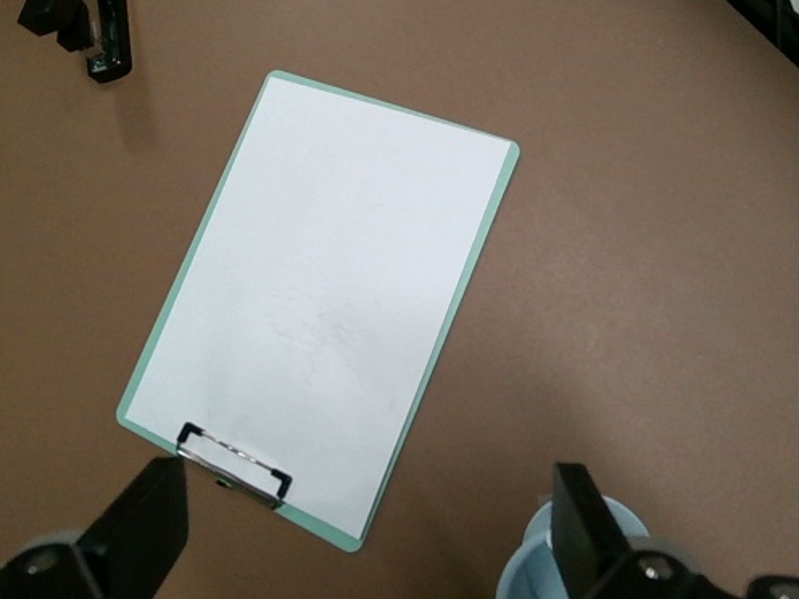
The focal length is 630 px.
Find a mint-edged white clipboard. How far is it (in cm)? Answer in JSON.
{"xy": [306, 318], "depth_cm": 46.3}
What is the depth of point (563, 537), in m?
0.137
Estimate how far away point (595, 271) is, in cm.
42.2
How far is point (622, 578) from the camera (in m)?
0.101
